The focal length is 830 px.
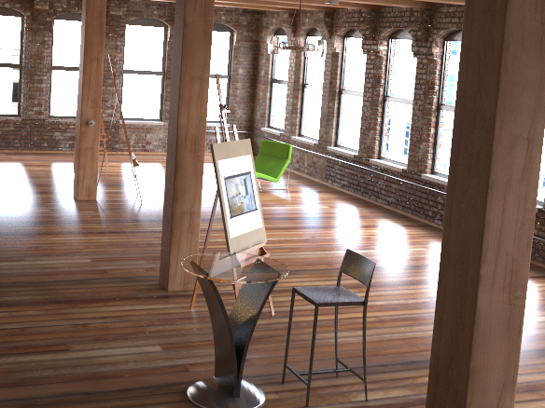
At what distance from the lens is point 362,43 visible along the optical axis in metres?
13.7

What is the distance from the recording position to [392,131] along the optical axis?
527 inches

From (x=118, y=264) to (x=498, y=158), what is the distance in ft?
19.0

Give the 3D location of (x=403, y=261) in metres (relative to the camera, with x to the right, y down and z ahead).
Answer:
(1.54, 0.67, 9.93)

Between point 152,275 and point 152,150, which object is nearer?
point 152,275

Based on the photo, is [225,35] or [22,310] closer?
[22,310]

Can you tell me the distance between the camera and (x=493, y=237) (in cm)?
381

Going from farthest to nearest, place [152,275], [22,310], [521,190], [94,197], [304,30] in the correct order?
[304,30] → [94,197] → [152,275] → [22,310] → [521,190]

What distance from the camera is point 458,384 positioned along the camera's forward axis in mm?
3969

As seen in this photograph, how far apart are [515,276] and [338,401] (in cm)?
232

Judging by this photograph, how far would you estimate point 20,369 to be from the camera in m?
5.92

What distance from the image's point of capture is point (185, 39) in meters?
7.55

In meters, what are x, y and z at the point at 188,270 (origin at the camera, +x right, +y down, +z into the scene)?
(-0.54, 0.43, 5.41)

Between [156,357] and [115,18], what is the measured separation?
11326 millimetres

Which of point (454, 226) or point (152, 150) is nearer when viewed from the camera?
point (454, 226)

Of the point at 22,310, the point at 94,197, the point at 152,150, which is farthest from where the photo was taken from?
the point at 152,150

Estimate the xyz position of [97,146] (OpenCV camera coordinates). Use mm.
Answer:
(-2538, -829, 11859)

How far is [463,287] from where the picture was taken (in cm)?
392

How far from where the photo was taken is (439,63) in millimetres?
12110

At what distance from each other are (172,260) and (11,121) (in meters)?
9.24

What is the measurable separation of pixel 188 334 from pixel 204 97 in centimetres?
225

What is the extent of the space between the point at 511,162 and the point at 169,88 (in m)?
14.0

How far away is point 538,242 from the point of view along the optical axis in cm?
1025
